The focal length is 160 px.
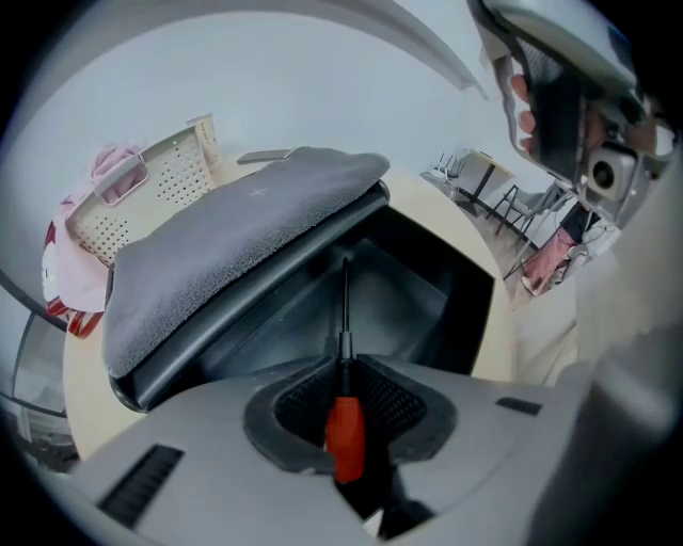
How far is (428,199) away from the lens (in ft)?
0.912

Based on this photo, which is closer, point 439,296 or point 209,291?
point 209,291

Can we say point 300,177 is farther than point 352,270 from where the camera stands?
No

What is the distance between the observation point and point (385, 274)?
6.70 inches

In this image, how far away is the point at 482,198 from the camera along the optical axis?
1.586 meters

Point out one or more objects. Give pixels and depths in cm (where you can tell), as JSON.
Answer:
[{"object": "screwdriver", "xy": [345, 397]}, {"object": "box", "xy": [433, 303], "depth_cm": 15.6}]

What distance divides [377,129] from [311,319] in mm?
1117

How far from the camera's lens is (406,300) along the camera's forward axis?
157 mm

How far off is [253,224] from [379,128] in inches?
44.01

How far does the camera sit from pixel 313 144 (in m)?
0.641

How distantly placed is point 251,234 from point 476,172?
2399 millimetres

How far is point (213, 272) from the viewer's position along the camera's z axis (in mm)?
65

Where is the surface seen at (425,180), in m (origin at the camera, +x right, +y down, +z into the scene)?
(0.199, -0.226, 0.337)

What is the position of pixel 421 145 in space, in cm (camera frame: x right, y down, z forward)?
(64.6, -107.0, 106.0)

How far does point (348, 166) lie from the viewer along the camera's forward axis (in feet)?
0.395

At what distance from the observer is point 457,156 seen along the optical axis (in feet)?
4.595

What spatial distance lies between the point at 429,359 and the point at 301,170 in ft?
0.676

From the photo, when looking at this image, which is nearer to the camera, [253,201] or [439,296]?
[253,201]
